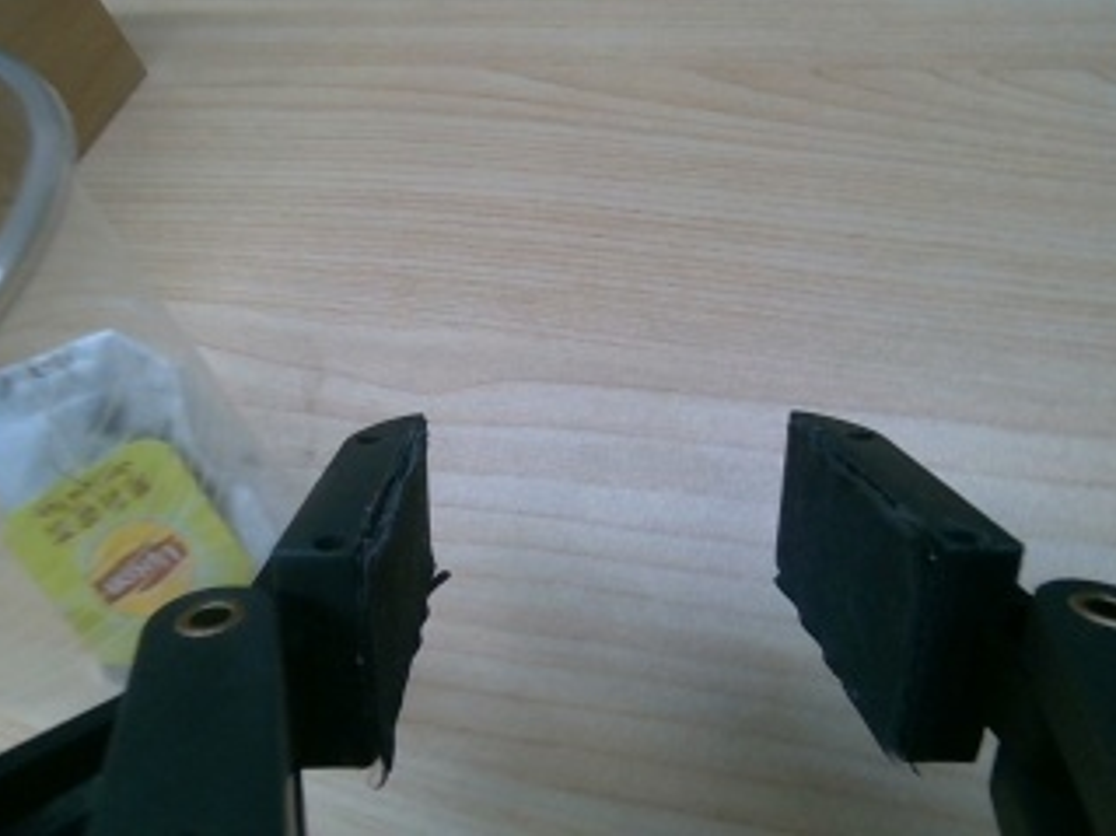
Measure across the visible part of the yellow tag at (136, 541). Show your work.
Real span ≈ 2.8 cm
Edge pixels: (54, 598), (204, 496)
Span in the image = √((204 - 54)² + (598 - 496)²) = 181 px
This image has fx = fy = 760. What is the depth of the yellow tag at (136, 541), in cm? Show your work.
Depth = focal length × real span / span in the image = 760 × 2.8 / 181 = 11.8 cm
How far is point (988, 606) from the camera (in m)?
0.069
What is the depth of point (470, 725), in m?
0.127
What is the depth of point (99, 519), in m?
0.122
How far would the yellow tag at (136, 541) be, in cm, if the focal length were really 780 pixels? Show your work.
Depth = focal length × real span / span in the image = 780 × 2.8 / 181 = 12.1 cm
